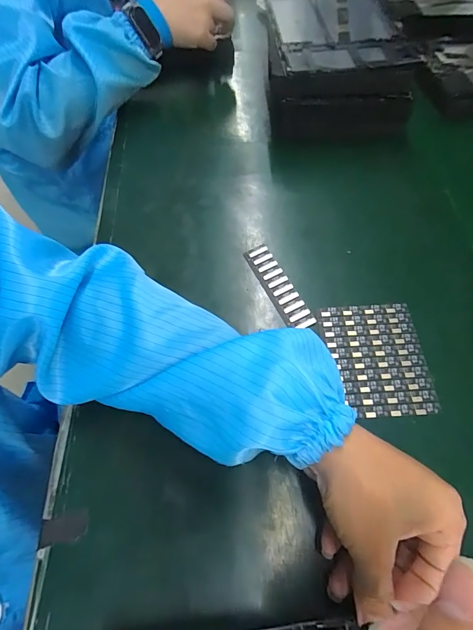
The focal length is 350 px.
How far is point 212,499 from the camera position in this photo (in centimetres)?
25.3

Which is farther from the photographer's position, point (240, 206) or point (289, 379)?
point (240, 206)

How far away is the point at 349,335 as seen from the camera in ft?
1.01

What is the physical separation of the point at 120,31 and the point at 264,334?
0.40 m

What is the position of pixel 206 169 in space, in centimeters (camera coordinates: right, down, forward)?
(-3.6, -17.3, 41.3)

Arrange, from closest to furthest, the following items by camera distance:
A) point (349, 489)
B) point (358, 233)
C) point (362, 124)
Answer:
point (349, 489)
point (358, 233)
point (362, 124)

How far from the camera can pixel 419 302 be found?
0.33m

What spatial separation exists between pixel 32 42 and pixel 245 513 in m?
0.50

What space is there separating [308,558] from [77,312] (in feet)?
0.75

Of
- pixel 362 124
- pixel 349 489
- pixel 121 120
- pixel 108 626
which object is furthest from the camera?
pixel 121 120

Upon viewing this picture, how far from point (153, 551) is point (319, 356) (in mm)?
173

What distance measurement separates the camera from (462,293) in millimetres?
331

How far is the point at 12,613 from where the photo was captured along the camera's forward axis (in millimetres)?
258

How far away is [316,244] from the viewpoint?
35.0cm

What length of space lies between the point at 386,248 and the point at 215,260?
0.568 feet

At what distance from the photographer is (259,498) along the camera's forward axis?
0.817ft

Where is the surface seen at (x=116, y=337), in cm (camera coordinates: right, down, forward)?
(-8.0, 1.5, 23.5)

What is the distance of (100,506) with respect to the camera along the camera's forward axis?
10.01 inches

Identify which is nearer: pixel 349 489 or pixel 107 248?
pixel 349 489

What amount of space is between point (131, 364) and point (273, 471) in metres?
0.13

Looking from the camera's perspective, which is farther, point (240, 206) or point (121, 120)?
point (121, 120)

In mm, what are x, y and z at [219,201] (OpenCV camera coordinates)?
(-18, -124, 381)

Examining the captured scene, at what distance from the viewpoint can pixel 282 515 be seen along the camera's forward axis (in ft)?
0.81
